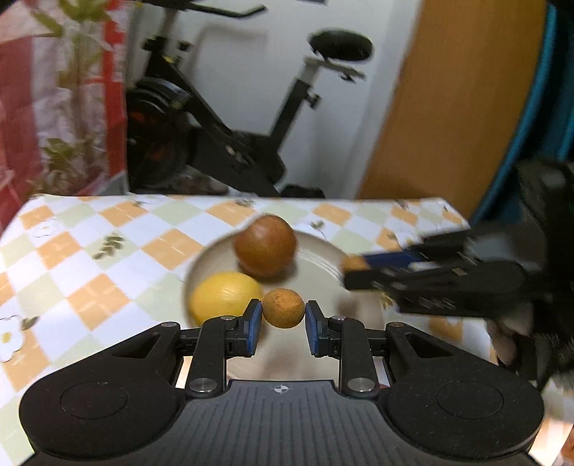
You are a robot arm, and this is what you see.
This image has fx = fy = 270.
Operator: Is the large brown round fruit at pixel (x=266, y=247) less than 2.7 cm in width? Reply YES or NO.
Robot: NO
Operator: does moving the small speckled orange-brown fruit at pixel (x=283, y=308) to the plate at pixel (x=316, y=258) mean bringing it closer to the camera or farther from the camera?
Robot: farther
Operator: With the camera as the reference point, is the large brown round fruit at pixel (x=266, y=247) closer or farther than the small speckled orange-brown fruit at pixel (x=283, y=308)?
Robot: farther
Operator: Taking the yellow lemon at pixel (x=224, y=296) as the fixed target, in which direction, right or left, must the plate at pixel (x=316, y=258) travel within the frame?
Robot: left
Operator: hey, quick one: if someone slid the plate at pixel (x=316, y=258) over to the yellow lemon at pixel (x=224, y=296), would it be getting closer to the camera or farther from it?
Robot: closer
